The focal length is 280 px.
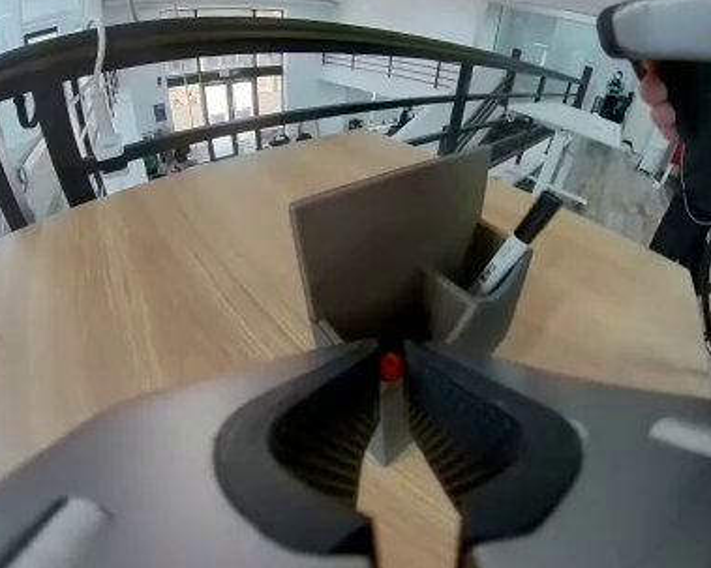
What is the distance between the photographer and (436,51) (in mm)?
740

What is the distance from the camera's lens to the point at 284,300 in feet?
0.89

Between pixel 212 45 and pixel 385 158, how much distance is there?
42.7cm

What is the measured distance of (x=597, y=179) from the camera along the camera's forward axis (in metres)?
2.21

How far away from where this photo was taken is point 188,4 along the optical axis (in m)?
3.34

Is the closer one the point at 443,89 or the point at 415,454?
the point at 415,454

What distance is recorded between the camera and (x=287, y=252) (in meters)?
0.32

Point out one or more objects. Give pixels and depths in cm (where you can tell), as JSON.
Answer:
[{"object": "black-and-white pen", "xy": [518, 250], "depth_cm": 15.5}, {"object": "pen holder", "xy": [391, 242]}, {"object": "slim red-tipped pen", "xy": [387, 370]}]

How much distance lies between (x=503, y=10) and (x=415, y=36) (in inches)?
220.88

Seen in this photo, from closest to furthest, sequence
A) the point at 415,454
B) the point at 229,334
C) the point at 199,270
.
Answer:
the point at 415,454, the point at 229,334, the point at 199,270

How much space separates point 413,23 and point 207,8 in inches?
164.39

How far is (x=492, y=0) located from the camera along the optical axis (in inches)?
111.46

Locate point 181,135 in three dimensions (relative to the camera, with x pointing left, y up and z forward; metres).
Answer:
(0.409, 0.311, 0.541)

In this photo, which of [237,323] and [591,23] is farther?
[591,23]

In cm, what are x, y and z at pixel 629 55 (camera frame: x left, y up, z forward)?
(-11.5, 8.9, 6.0)

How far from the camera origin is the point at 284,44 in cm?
48.1

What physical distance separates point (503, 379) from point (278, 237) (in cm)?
30.8

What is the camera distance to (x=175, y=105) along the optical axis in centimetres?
468.2
